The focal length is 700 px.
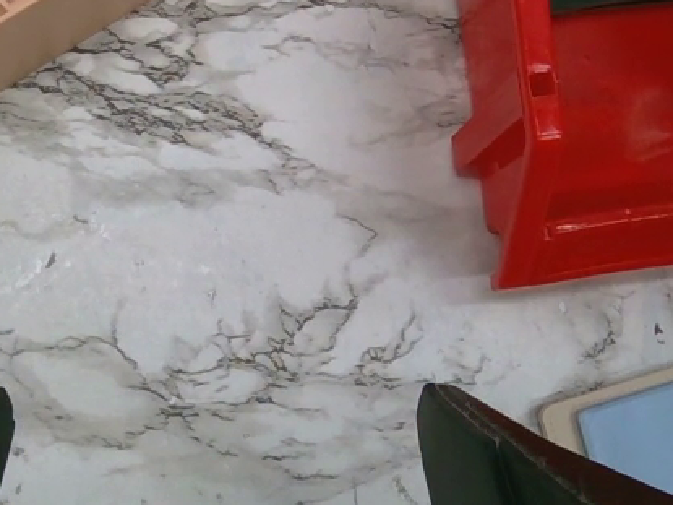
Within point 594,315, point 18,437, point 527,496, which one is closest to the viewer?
point 527,496

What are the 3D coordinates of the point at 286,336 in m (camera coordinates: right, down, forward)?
(-0.020, 0.033, 0.272)

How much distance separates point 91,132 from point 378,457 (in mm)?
170

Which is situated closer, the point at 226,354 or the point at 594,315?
the point at 226,354

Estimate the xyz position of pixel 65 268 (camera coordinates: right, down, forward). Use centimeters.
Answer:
(-10.6, 0.6, 26.5)

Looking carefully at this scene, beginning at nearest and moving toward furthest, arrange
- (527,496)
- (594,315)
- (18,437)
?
(527,496) < (18,437) < (594,315)

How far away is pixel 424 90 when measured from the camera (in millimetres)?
293

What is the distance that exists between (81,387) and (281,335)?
8.0 centimetres

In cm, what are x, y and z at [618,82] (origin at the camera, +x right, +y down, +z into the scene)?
(11.1, -6.7, 30.2)

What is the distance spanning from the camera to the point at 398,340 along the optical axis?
27.8 cm

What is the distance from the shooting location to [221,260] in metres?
0.273

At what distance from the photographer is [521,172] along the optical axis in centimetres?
22.7

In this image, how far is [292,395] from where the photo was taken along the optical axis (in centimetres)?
27.0

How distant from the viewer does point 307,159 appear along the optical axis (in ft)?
0.929

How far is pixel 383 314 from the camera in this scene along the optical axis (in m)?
0.279

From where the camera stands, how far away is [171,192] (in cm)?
27.4

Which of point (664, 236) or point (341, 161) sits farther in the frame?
point (341, 161)

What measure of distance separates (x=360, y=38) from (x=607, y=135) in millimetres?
106

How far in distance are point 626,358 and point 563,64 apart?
0.120 metres

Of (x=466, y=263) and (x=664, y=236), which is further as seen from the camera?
(x=466, y=263)

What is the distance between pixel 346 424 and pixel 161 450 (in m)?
0.072

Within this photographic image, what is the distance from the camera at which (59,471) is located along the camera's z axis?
25.4cm
